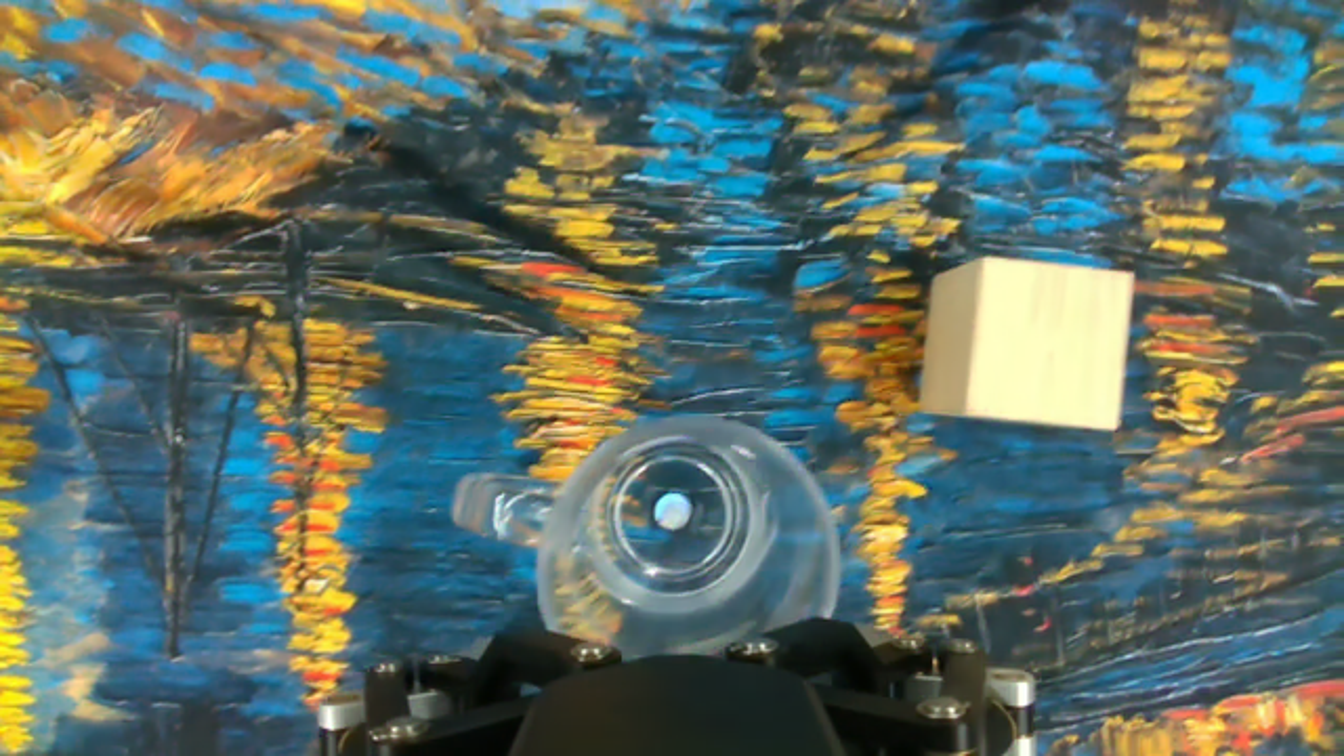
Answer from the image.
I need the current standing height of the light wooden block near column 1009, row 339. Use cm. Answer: ~5.7 cm
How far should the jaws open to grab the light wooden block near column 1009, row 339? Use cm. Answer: ~7.8 cm
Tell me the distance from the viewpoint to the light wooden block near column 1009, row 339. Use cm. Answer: ~36.5 cm
